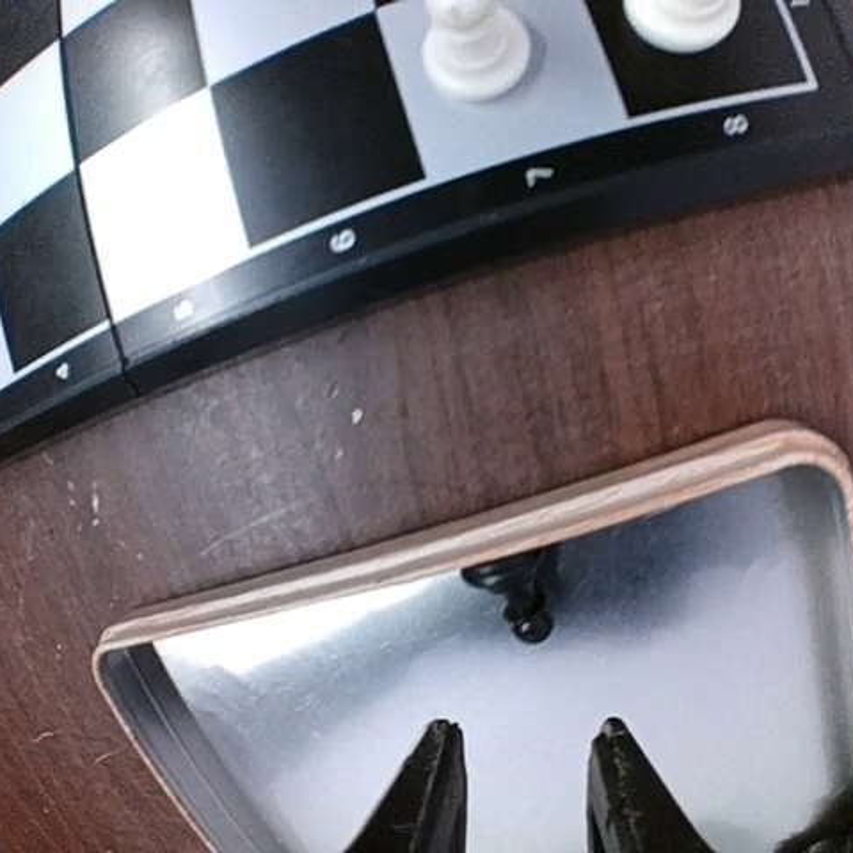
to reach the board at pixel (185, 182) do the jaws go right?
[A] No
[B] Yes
A
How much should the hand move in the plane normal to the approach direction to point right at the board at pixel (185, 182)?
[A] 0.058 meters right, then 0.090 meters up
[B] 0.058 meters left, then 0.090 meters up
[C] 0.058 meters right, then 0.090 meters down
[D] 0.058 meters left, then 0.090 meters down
B
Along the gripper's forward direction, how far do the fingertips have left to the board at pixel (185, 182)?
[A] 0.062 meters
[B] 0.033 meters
B
